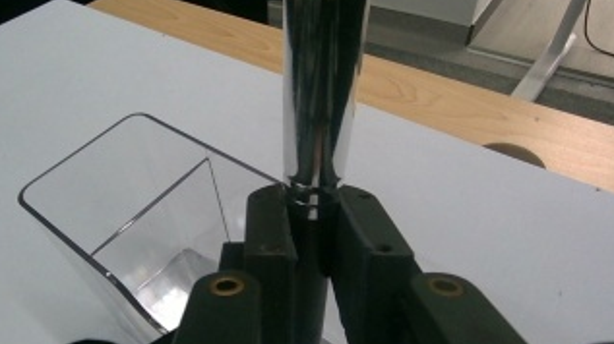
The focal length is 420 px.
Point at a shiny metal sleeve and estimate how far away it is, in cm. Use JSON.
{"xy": [324, 8], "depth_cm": 7.1}
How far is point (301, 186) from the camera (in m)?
0.094
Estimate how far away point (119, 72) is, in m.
0.397
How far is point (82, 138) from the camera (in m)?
0.337
